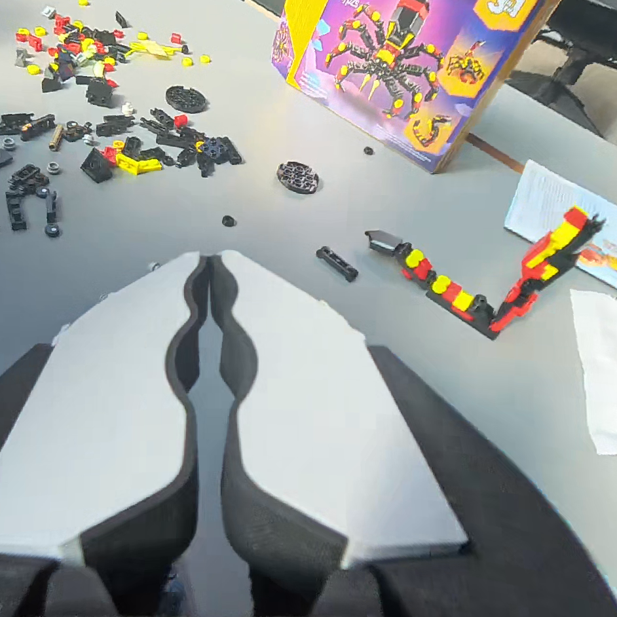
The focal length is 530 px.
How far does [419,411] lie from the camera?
8.7 centimetres

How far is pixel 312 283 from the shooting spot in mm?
325

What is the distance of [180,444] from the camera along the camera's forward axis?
74 mm

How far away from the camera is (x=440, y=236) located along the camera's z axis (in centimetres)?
40.4

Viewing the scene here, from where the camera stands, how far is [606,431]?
0.330 metres

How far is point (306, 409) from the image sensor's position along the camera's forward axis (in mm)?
83
